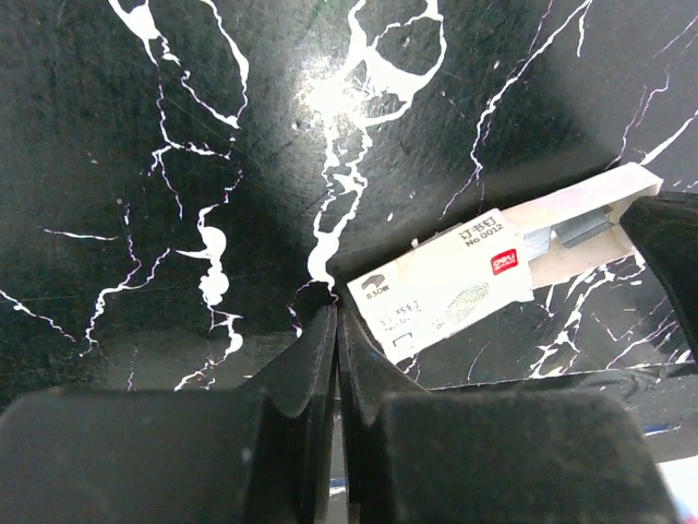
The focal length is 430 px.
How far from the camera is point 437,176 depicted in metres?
0.127

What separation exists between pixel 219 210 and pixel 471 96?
0.243 feet

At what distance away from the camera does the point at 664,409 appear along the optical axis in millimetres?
309

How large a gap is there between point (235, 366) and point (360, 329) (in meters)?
0.060

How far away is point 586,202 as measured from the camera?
0.133 metres

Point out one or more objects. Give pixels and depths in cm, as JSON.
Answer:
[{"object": "staples", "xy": [582, 226], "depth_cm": 14.7}, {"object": "box", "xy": [447, 289], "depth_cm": 13.2}]

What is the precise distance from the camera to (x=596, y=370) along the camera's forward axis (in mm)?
236

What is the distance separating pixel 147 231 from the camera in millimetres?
113

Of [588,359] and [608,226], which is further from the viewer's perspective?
[588,359]

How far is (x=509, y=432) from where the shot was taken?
0.104 ft

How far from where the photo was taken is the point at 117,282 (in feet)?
0.392

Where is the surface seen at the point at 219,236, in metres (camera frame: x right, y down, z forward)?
(-0.034, -0.008, 0.119)

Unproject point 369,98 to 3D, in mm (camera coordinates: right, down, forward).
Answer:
(7, -42, 107)

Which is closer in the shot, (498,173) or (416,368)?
(498,173)

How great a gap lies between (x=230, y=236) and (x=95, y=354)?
60mm

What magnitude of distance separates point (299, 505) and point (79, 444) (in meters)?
0.041

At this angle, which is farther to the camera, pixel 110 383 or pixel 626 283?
pixel 626 283

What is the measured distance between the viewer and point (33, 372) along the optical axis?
131 millimetres
